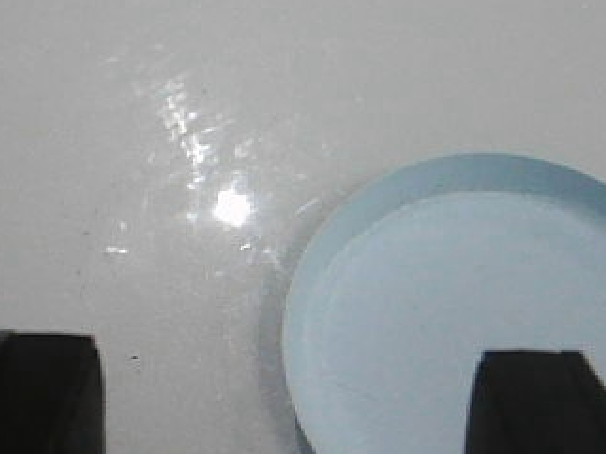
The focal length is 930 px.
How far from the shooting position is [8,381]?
103 mm

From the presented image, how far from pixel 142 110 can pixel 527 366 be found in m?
0.398

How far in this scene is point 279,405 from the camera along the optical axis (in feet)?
1.334

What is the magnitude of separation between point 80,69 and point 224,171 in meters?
0.105

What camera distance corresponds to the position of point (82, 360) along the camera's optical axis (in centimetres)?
10.8

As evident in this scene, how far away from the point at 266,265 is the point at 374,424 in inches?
3.56

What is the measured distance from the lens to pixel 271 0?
0.514m

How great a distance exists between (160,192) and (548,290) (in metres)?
0.191

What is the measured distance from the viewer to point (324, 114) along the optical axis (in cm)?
47.7

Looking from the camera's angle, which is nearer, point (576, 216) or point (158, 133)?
point (576, 216)

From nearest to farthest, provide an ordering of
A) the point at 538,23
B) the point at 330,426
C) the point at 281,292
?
the point at 330,426
the point at 281,292
the point at 538,23

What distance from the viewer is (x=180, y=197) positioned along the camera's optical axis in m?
0.458

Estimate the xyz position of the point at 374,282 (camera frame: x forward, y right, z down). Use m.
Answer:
(0.431, 0.033, 0.026)

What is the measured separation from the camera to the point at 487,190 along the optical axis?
1.481ft

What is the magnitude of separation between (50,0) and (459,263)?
0.274 meters

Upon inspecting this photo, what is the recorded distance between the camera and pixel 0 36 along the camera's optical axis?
51.1 centimetres

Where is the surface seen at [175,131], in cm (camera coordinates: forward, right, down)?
(47.6, -6.6, -4.9)

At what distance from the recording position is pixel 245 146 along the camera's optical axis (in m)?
0.470

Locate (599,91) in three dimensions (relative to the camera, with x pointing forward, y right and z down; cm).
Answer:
(47.5, 15.1, -6.9)

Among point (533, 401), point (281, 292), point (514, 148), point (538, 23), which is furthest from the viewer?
point (538, 23)

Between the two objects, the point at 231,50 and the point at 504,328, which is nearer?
the point at 504,328

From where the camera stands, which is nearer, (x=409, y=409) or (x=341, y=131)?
(x=409, y=409)

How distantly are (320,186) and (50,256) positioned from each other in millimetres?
135
